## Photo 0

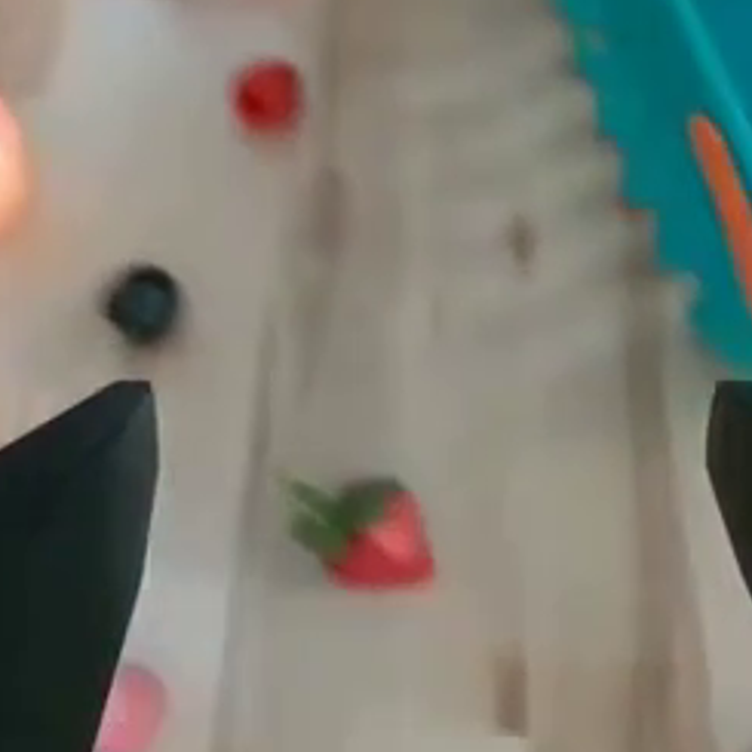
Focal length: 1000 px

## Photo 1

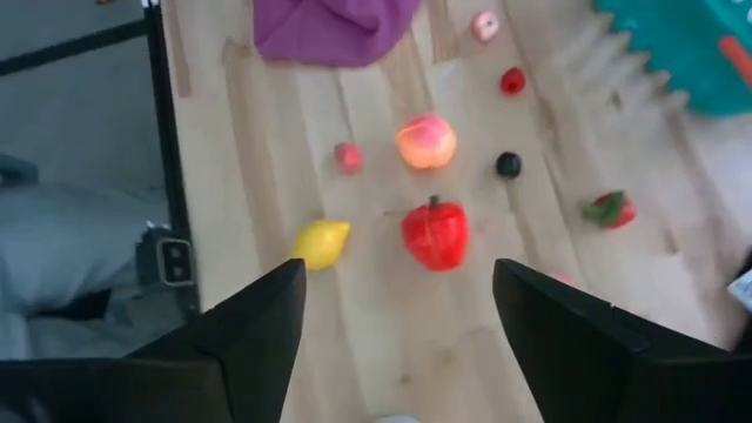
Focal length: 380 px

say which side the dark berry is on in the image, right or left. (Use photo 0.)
left
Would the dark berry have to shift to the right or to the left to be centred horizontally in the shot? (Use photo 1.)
left
